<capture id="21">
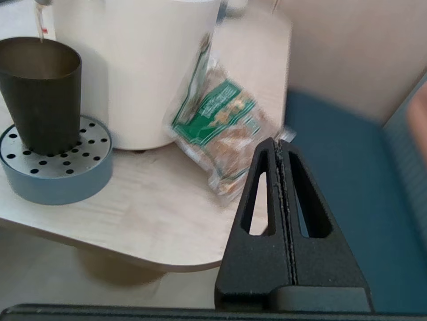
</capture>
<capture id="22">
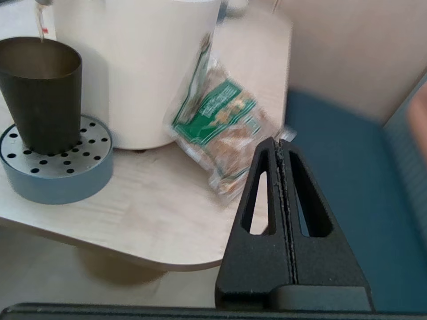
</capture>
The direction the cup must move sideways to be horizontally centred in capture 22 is right.
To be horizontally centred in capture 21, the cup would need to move right.
